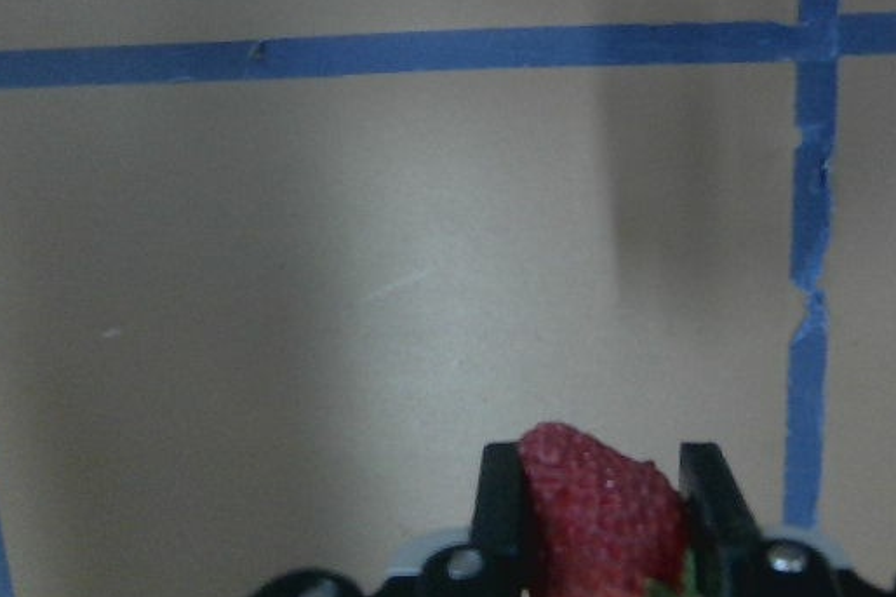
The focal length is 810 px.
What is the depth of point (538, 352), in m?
0.215
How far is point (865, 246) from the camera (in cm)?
20.3
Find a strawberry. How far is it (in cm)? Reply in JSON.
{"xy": [609, 557], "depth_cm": 13.0}
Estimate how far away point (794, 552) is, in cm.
11.3
